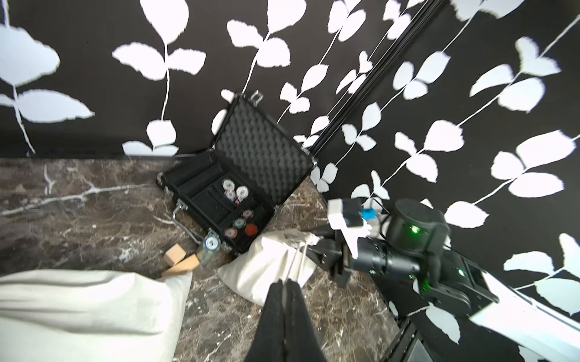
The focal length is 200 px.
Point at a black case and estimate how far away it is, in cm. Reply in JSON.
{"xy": [254, 155], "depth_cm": 64.5}
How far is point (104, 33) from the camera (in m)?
0.366
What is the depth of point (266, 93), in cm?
64.1
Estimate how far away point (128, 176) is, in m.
0.513
